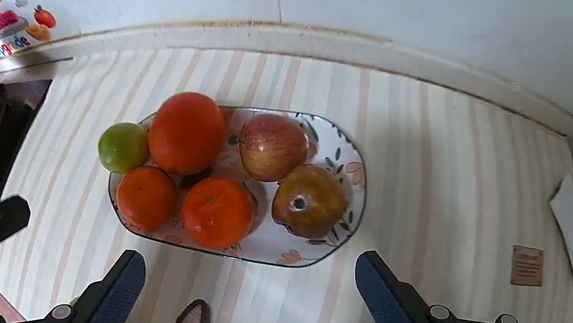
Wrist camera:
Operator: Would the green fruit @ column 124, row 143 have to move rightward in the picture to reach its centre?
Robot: yes
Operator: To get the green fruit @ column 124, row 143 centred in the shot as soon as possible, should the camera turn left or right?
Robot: left
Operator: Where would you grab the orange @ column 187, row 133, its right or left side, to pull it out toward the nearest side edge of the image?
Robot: left
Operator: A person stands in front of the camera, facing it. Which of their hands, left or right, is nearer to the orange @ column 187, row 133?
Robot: right
